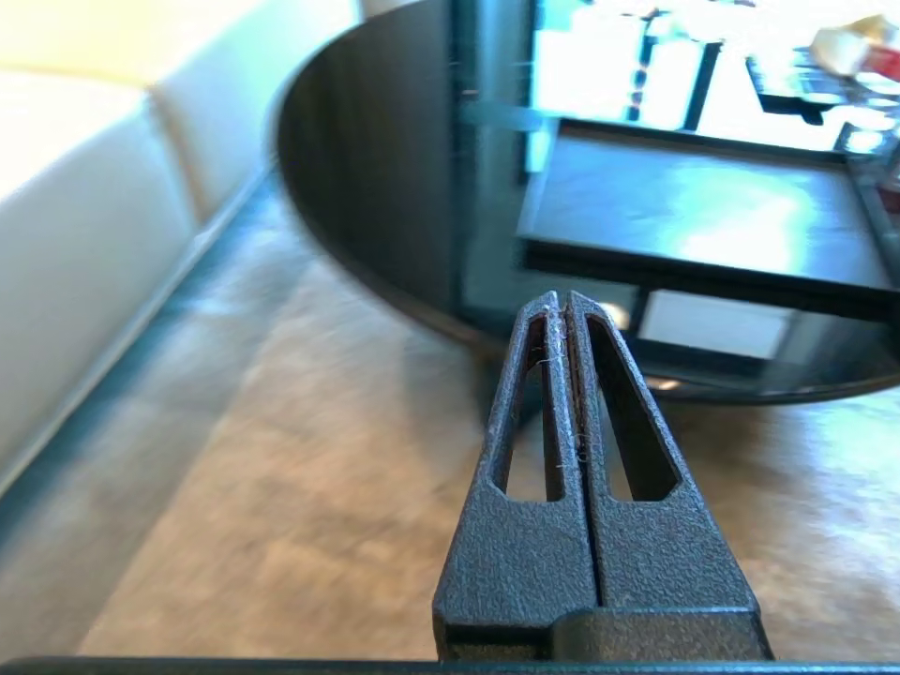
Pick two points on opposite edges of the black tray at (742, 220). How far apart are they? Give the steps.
Physical size ≈ 37.7 cm
Endpoints: (527, 191), (899, 242)
Size in pixels = √((899 − 527)² + (242 − 191)²) = 375 px
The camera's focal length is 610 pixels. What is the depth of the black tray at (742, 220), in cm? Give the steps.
Distance from the camera = focal length × physical size / size in pixels = 610 × 37.7 / 375 = 61.3 cm
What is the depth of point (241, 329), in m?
1.098
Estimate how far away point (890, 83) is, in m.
0.748
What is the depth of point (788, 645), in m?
0.770
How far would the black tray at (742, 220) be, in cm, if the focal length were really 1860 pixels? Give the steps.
Distance from the camera = focal length × physical size / size in pixels = 1860 × 37.7 / 375 = 187.0 cm
